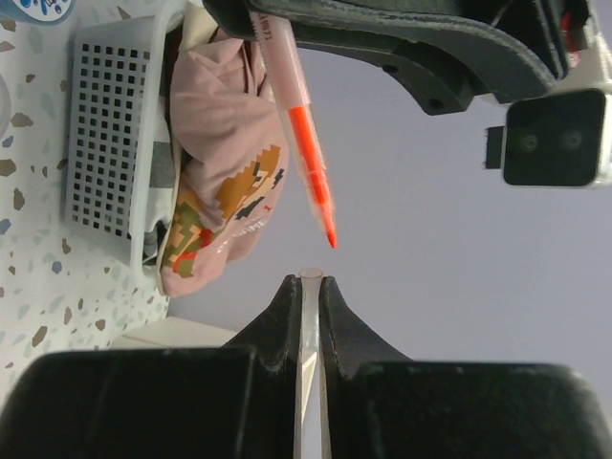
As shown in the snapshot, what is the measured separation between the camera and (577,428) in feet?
0.10

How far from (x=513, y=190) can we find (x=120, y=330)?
672 millimetres

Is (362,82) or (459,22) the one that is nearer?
(459,22)

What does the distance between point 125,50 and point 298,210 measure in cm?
42.7

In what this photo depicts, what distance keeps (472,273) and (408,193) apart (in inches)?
7.16

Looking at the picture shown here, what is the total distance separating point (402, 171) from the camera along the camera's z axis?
0.69m

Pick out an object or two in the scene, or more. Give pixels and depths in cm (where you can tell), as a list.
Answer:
- tube (308, 402)
- basket (105, 134): 33.7 cm

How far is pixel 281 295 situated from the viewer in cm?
11.5

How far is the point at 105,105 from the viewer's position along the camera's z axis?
0.33 m

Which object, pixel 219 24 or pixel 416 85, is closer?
pixel 219 24

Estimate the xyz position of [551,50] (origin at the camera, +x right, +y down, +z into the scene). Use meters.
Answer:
(0.085, -0.066, 0.132)

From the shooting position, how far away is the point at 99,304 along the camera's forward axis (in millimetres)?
468

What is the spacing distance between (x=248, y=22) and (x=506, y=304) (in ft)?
2.24

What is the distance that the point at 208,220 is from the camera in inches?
14.30

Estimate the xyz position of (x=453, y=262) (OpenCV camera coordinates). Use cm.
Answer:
(25.0, 4.8, 67.0)

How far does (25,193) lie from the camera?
32.4 cm

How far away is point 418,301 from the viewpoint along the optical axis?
0.68m

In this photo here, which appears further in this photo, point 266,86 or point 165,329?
point 165,329
